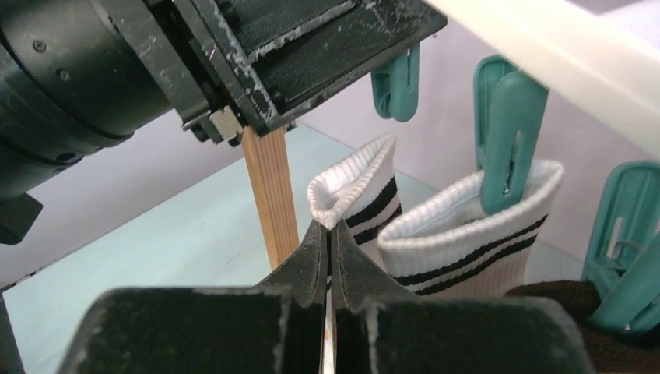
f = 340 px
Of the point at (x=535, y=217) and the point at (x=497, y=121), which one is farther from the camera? the point at (x=535, y=217)
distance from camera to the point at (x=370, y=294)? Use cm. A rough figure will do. 7 centimetres
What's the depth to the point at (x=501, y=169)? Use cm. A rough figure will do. 12 centimetres
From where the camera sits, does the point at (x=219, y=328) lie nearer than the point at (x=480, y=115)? yep
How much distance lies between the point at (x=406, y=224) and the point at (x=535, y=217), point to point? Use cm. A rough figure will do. 5 centimetres
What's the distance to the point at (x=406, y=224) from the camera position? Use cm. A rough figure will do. 14 centimetres
